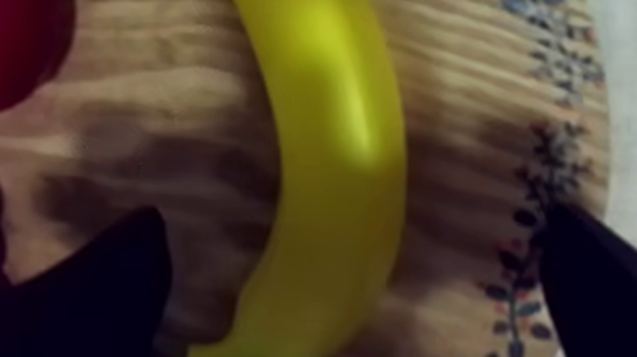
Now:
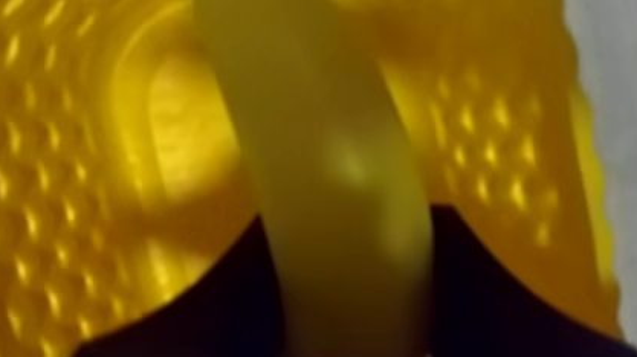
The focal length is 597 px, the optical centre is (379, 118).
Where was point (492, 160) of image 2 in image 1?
out of view
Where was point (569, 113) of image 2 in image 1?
out of view
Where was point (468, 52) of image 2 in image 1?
out of view
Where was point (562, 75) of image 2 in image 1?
out of view
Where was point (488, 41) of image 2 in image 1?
out of view
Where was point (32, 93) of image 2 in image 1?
out of view
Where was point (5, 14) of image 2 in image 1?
out of view
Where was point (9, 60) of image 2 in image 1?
out of view
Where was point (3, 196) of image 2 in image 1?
out of view
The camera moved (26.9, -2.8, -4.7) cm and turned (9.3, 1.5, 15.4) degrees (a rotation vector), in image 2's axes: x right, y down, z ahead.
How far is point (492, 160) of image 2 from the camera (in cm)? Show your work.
Same point in image 1: out of view, so can't triangulate
Depth by eye: about 20.6 cm
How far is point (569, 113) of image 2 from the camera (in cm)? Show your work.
Same point in image 1: out of view, so can't triangulate
Depth by eye: about 15.4 cm
